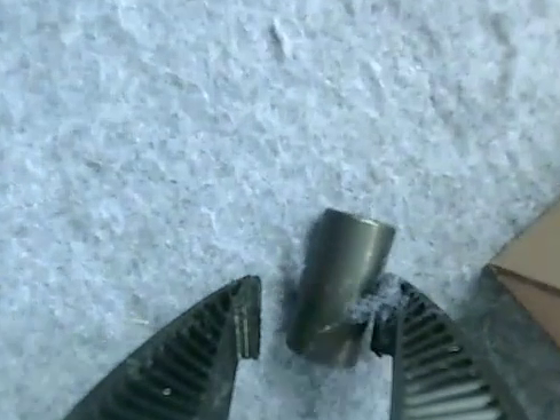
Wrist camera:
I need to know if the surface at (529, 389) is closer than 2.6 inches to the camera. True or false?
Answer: False.
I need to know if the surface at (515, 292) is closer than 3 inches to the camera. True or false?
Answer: False.
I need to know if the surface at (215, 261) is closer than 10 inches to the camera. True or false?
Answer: True.
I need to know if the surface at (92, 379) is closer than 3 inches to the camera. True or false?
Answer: False.
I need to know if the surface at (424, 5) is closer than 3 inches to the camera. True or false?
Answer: False.
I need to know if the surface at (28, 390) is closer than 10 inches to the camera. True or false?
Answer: True.
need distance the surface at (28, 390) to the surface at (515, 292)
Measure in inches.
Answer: 4.8 inches.
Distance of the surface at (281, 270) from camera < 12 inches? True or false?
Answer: True.
